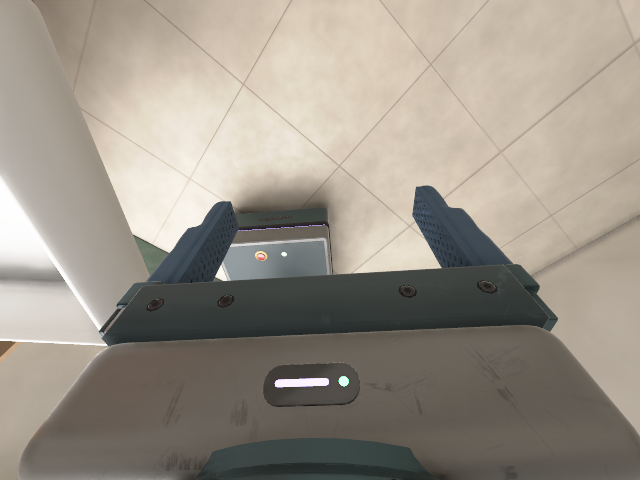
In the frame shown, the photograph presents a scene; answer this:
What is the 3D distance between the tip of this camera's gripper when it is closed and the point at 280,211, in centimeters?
100.6

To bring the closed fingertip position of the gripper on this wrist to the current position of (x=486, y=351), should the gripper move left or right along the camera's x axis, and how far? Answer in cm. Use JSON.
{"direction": "right", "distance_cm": 3.3}

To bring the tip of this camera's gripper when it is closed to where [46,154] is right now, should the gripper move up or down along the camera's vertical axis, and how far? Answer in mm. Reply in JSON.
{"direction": "up", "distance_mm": 61}

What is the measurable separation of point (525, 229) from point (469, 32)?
89.4 centimetres

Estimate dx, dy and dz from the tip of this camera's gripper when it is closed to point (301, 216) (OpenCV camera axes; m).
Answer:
(-0.079, -0.079, 0.932)

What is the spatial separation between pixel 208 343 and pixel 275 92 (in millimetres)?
1023

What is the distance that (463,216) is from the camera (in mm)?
121

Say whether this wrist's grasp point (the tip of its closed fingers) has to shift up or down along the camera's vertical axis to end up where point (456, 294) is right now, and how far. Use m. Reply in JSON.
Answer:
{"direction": "down", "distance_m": 0.034}

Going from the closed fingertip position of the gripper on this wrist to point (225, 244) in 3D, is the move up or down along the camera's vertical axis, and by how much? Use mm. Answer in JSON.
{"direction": "down", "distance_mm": 22}

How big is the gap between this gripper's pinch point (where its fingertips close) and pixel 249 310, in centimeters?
10.3

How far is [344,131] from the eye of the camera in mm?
992

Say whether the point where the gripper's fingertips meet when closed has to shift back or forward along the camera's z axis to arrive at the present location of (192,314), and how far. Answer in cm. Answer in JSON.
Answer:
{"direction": "back", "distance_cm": 9.2}

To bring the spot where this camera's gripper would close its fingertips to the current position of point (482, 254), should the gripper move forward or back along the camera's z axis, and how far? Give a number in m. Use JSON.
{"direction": "back", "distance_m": 0.065}

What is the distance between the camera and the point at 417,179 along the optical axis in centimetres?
110.1

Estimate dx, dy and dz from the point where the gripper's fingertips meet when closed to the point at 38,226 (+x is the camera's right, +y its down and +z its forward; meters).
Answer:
(-0.263, 0.007, 0.080)

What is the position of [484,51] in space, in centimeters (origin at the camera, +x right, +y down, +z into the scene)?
(53.3, -61.1, 84.6)

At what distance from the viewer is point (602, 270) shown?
118.7 centimetres

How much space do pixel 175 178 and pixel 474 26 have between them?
3.941ft

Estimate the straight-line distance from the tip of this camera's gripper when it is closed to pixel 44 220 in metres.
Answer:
0.276

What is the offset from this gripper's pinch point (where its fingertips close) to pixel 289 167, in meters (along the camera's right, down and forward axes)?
(-0.127, -0.279, 0.913)
